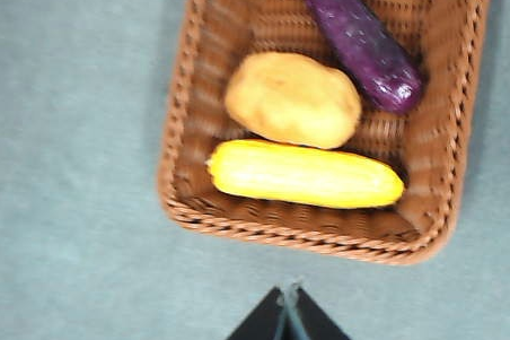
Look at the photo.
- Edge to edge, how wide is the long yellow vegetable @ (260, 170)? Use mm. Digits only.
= 36
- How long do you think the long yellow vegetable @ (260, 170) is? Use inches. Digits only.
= 5.2
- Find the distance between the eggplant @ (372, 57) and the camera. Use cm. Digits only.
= 33.6
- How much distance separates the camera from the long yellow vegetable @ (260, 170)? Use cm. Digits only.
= 33.3
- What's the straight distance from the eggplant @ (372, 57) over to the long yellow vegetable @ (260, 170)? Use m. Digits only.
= 0.106
